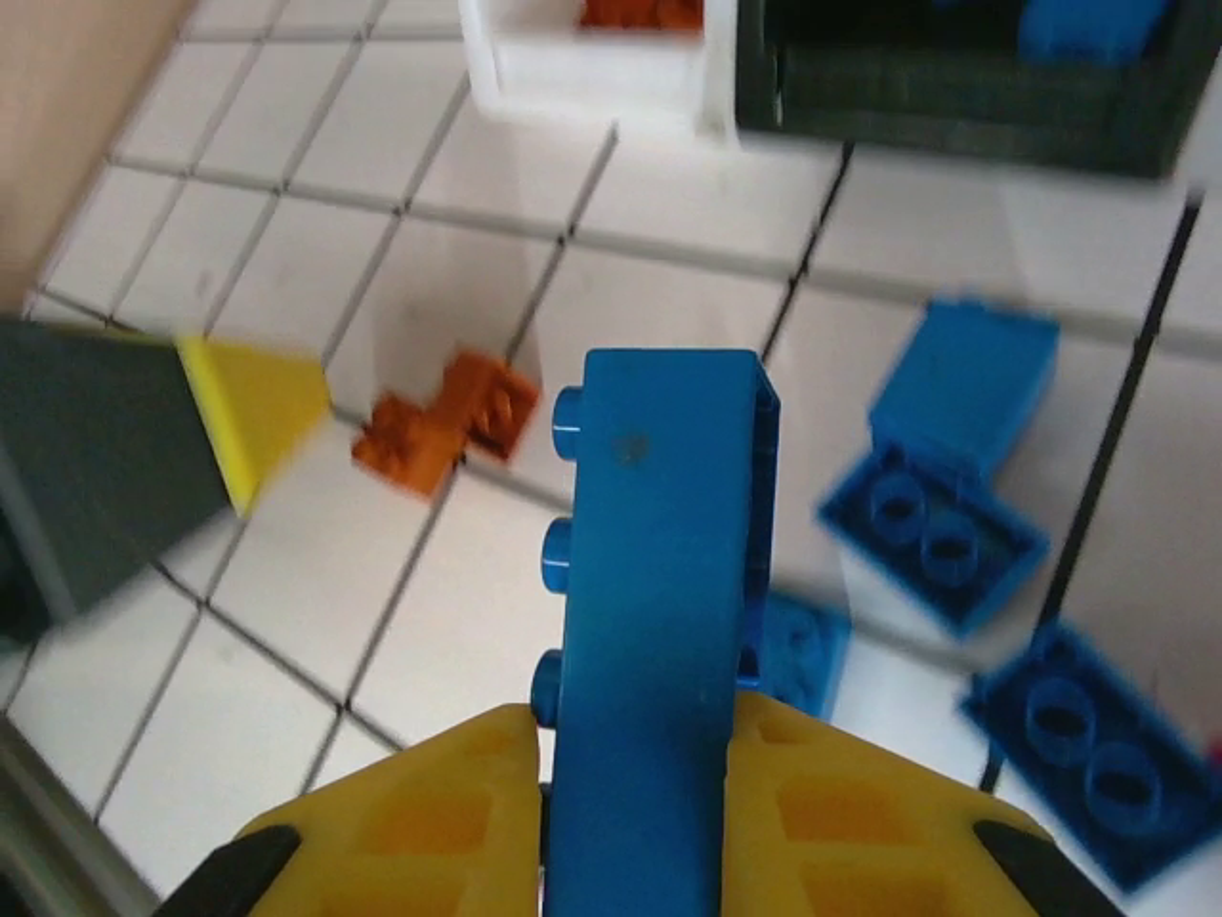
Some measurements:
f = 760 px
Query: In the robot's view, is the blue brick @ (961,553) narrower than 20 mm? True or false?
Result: false
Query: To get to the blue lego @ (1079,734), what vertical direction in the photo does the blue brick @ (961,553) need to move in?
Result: down
